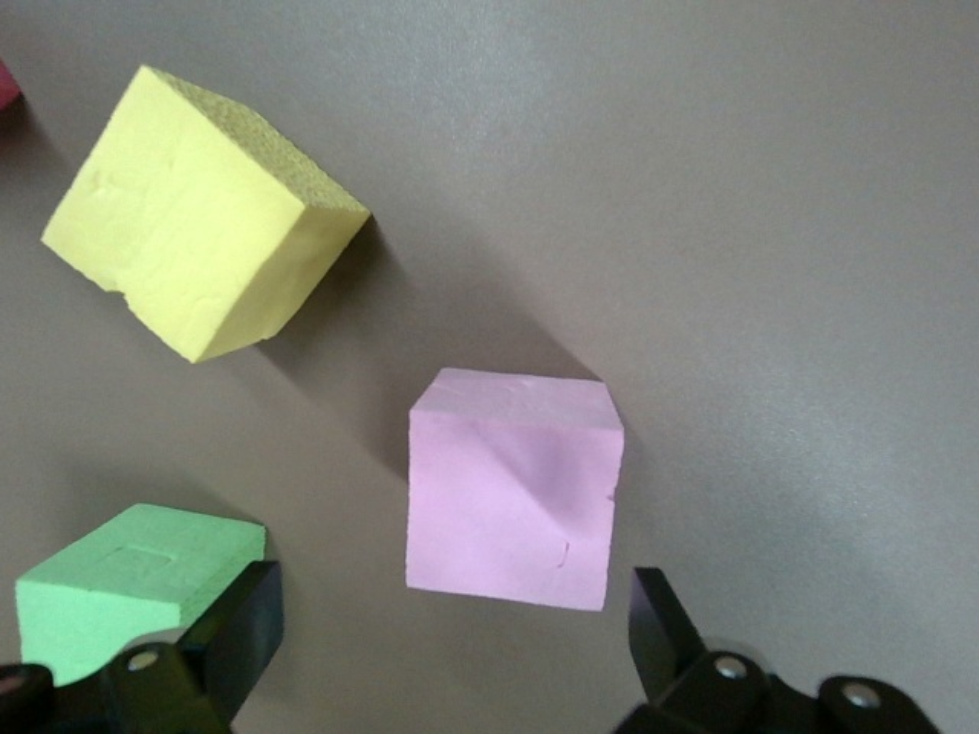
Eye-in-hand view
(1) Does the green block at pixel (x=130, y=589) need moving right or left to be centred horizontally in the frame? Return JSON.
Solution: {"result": "right"}
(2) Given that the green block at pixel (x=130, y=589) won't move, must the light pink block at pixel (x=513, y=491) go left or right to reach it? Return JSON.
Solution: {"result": "left"}
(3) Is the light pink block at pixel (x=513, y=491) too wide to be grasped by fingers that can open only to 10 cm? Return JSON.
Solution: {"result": false}
